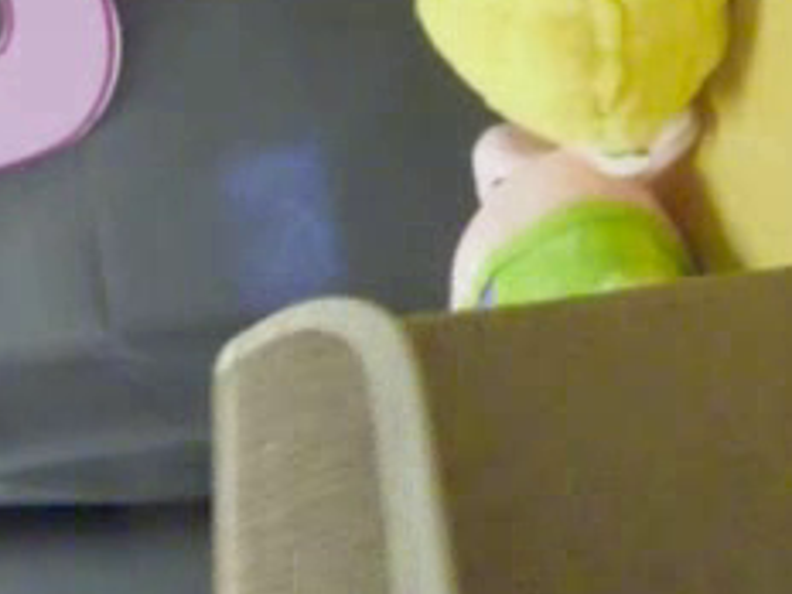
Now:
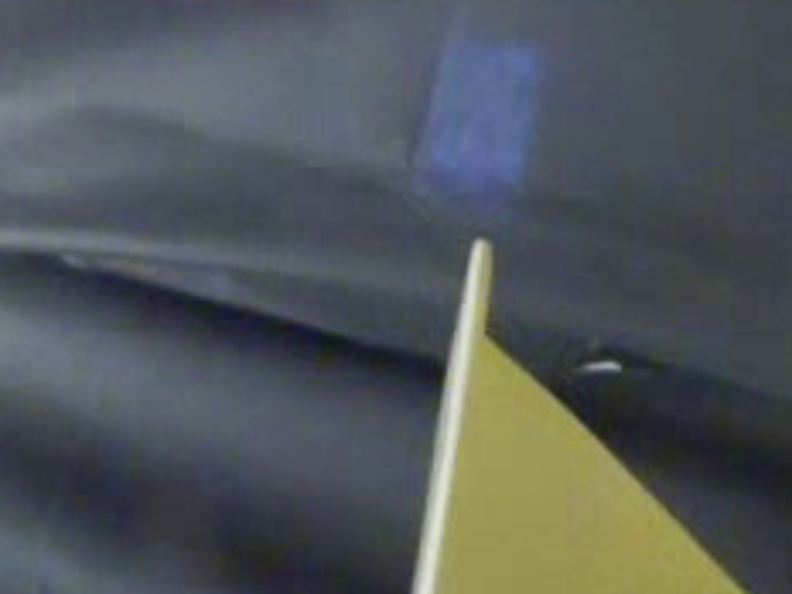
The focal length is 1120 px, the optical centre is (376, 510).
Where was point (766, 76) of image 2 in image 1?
[358, 158]
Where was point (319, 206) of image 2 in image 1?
[44, 394]
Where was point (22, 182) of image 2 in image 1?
out of view
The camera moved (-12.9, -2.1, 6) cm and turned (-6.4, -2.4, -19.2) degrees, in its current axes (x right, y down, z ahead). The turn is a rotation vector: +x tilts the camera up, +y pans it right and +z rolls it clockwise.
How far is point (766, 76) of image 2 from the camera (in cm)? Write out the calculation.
In image 1: (358, 158)
Lens distortion: too large to triangulate
Depth by eye ≈ 64.8 cm
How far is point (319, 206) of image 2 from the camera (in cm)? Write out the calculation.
In image 1: (44, 394)
Lens distortion: too large to triangulate
Depth by eye ≈ 84.6 cm
